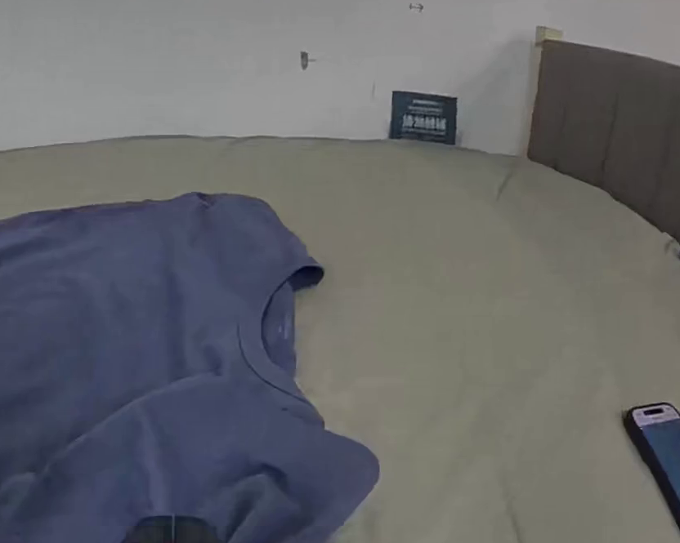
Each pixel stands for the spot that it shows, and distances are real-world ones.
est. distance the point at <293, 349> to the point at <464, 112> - 1010 millimetres
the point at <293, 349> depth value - 346 millimetres
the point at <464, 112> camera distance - 1164 millimetres
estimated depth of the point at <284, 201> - 636 millimetres
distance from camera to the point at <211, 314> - 353 millimetres
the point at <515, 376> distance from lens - 368 millimetres
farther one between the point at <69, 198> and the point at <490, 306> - the point at <69, 198>
